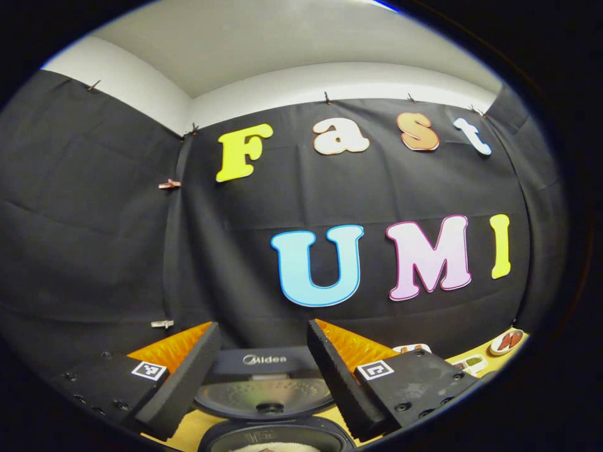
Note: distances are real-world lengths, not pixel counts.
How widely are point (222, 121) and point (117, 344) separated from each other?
4.726ft

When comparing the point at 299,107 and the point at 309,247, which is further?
the point at 299,107

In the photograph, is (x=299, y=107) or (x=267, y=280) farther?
(x=299, y=107)

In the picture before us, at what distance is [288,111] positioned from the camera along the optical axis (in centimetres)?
93.9

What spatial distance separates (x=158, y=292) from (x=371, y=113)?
4.547 ft

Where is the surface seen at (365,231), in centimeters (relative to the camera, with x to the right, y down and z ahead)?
(23.3, 2.3, 69.7)

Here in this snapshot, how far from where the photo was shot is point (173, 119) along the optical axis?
1029 millimetres

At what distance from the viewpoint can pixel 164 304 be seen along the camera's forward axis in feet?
2.176

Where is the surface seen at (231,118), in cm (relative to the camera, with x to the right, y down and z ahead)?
(-40.0, -77.3, 103.0)

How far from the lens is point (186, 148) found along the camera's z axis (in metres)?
0.994

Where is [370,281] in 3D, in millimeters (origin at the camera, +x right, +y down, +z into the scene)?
(243, 211, 640)

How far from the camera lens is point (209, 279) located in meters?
0.721

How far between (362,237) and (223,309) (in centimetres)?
60.2

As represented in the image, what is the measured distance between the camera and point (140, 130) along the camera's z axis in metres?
0.654

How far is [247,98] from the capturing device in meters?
1.072

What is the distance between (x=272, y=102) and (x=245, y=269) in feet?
3.580

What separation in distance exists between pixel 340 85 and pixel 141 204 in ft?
4.429

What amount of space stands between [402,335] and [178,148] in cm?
153.0

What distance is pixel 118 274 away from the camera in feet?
1.602

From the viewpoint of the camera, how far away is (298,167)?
32.46 inches
